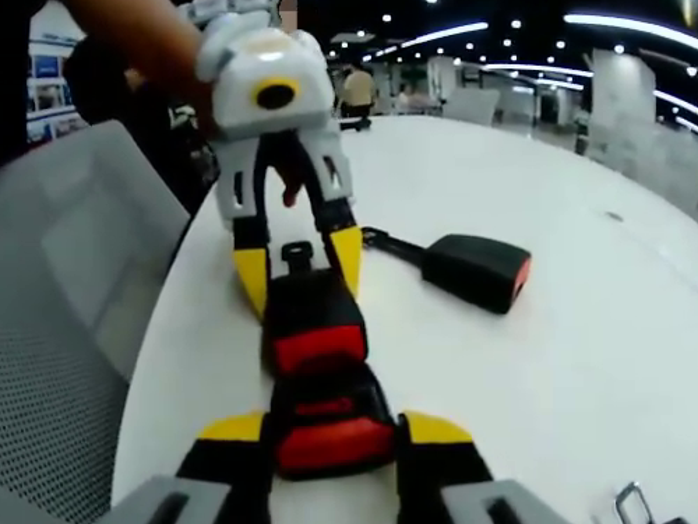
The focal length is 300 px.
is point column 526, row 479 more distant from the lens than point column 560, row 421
nope

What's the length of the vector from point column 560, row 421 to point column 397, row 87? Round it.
about 669 centimeters

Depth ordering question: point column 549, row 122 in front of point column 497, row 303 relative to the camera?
nope

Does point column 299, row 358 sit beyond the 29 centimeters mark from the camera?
nope

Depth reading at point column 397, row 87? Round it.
about 549 centimeters

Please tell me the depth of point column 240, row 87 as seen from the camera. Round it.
about 14 centimeters

